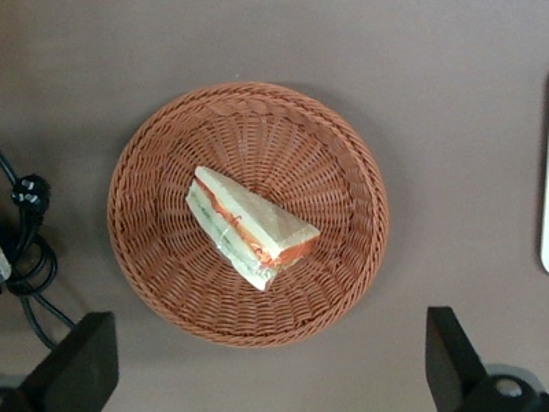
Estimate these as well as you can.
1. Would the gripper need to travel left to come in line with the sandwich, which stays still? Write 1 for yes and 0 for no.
1
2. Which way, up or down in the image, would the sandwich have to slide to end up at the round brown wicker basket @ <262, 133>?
up
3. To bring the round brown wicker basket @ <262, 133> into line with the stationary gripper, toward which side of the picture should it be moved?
right
